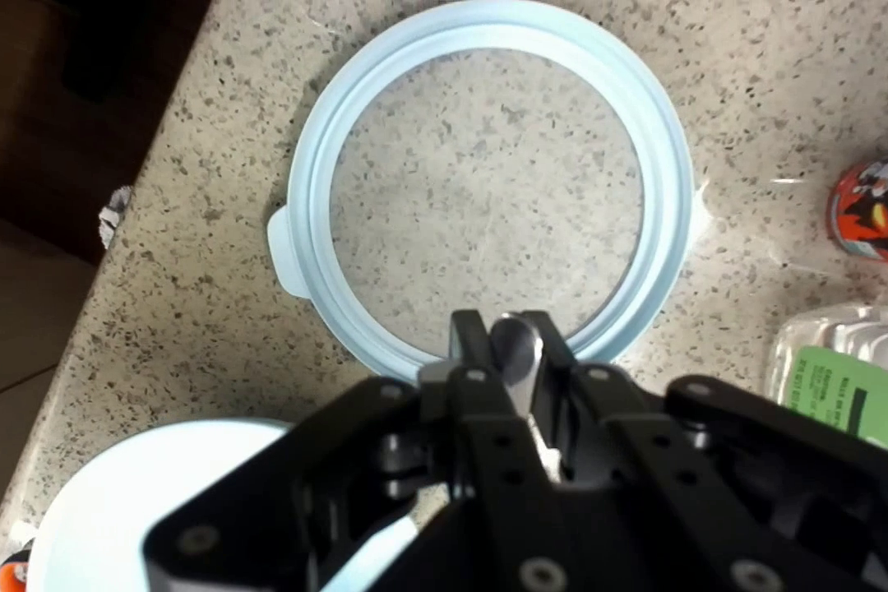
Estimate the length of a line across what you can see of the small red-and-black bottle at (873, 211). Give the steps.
Actual span ≈ 4.2 cm
Edge pixels: (873, 160), (873, 258)
Span in pixels = 258 - 160 = 98 px
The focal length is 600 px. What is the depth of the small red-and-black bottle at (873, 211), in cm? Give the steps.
Depth = focal length · actual span / span in pixels = 600 · 4.2 / 98 = 25.7 cm
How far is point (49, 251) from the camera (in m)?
1.074
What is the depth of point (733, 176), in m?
0.286
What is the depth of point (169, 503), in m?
0.306
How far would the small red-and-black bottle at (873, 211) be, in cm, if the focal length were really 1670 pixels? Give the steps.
Depth = focal length · actual span / span in pixels = 1670 · 4.2 / 98 = 71.6 cm
